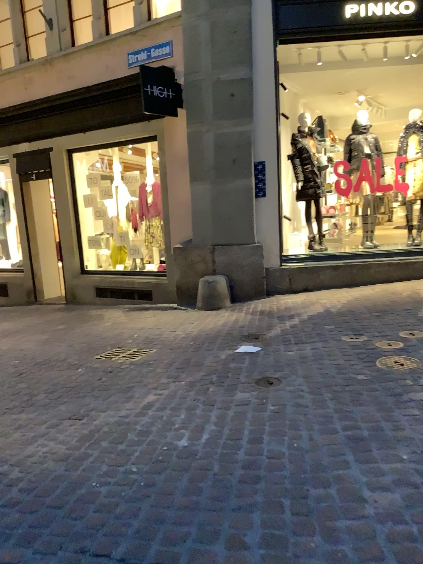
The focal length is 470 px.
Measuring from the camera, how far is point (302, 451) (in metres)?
2.21

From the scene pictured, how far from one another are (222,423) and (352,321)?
2252 millimetres

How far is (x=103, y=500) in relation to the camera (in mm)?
1955

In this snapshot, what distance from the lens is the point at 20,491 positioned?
2092 millimetres

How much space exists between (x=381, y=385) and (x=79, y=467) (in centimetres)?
182

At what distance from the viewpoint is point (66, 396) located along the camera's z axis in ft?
10.8

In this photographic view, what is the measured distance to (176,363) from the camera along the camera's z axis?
12.5 ft

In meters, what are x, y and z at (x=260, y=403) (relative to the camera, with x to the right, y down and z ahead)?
(0.30, 0.77, 2.85)

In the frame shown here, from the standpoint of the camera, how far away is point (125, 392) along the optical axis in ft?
10.7

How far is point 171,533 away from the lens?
1715 millimetres

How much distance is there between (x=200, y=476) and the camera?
6.83 ft

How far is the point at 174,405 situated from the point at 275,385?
685 millimetres

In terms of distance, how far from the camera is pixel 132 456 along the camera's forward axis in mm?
2320

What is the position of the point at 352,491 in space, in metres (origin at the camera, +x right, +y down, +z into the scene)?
(0.56, 0.86, 1.86)

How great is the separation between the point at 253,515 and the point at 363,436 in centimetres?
79

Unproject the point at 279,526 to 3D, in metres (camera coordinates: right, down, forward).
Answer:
(0.25, 0.91, 1.70)
